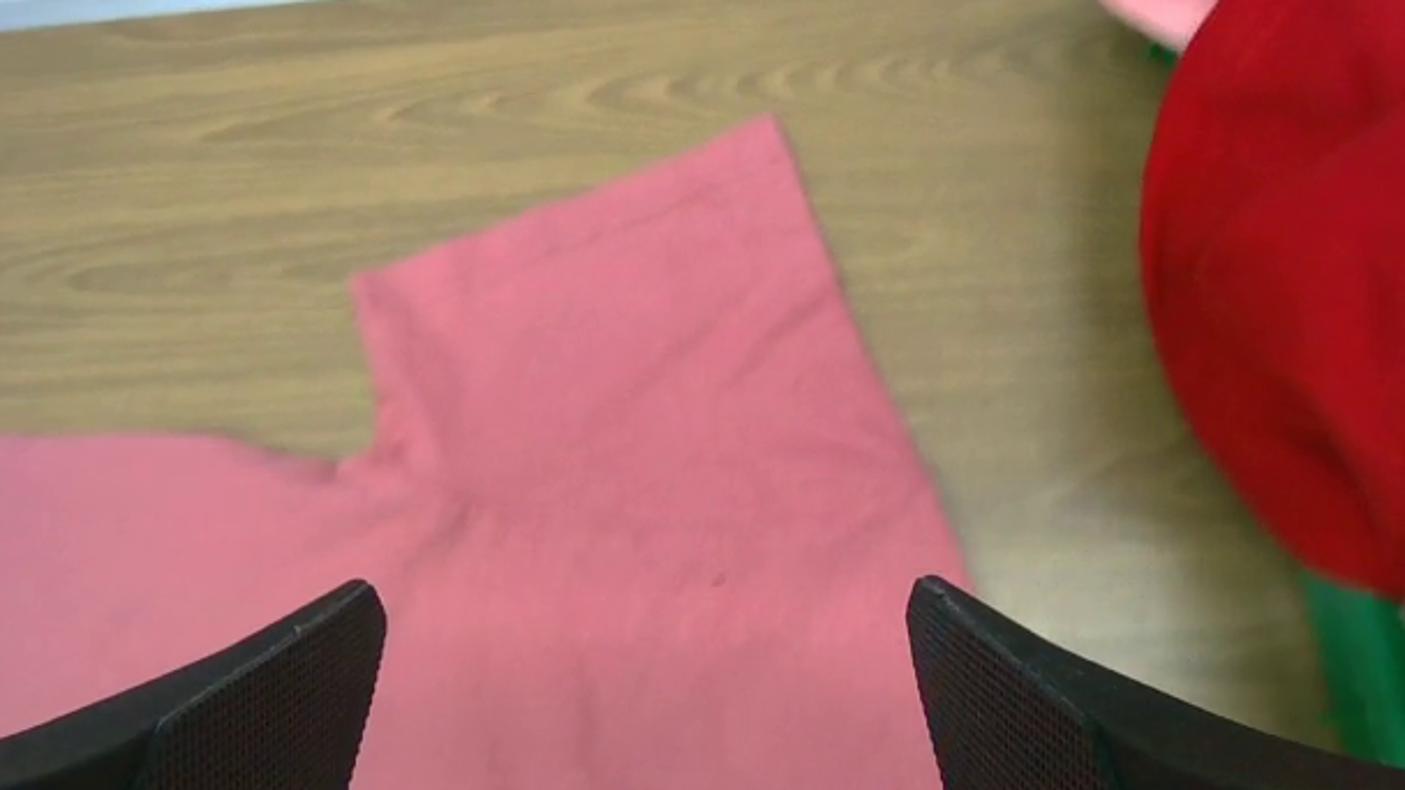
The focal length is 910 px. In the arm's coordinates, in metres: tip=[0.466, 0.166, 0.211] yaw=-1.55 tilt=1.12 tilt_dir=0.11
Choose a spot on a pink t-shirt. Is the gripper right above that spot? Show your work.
Pink t-shirt: pixel (636, 511)
Going straight down, the gripper lands at: (757, 655)
Offset right in the picture ≈ -0.045 m
Offset up in the picture ≈ 0.056 m
Picture right, in the arm's axes = (cos(yaw), sin(yaw)) = (cos(-1.55), sin(-1.55)) = (0.021, -1.000)
Picture up, in the arm's axes = (-sin(yaw), cos(yaw)) = (1.000, 0.021)
Move = offset right × picture right + offset up × picture up = -0.045 × (0.021, -1.000) + 0.056 × (1.000, 0.021) = (0.055, 0.046) m
New position = tip + move = (0.466, 0.166) + (0.055, 0.046) = (0.521, 0.212) m
Length of the move = √(0.055² + 0.046²) = 0.072 m
Lined up (within 0.02 m)? 0.072 ≥ 0.02, so no
